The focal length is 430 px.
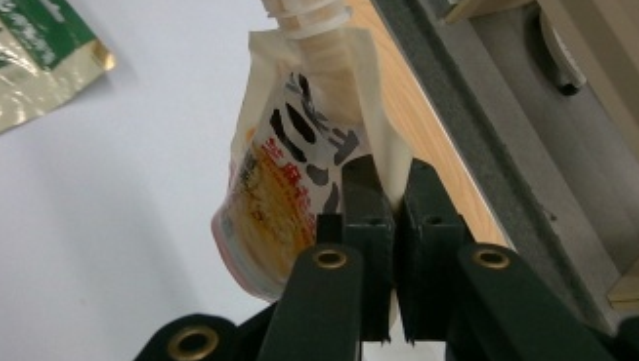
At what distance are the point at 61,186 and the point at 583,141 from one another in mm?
1817

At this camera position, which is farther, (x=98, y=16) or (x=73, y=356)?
(x=98, y=16)

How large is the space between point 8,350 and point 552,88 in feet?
6.12

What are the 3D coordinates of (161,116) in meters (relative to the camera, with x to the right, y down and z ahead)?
(-0.135, -0.056, 0.371)

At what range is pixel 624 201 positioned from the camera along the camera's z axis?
1.61 m

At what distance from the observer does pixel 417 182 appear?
0.09 metres

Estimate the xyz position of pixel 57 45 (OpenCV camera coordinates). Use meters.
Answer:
(-0.205, -0.106, 0.341)

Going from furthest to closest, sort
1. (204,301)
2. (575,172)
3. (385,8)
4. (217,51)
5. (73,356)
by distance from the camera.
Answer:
(575,172) > (385,8) > (217,51) > (204,301) > (73,356)

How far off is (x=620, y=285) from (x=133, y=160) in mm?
1633

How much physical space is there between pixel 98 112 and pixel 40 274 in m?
0.13

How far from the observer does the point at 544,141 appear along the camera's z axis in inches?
60.49

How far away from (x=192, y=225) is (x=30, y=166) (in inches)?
4.78

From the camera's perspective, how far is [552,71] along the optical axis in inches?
67.28

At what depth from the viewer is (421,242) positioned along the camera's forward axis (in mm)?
76

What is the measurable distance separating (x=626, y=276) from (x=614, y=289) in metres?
0.09

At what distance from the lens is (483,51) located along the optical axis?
5.166 ft

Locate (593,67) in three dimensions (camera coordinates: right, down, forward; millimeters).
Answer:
(817, -338, 1197)

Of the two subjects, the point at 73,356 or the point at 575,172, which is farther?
the point at 575,172

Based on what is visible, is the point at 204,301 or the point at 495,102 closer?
the point at 204,301

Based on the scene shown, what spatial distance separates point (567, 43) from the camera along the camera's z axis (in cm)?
123.2

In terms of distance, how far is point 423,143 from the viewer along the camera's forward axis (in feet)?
1.65

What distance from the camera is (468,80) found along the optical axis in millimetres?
1483

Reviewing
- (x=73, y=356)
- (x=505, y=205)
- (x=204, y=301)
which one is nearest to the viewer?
(x=73, y=356)
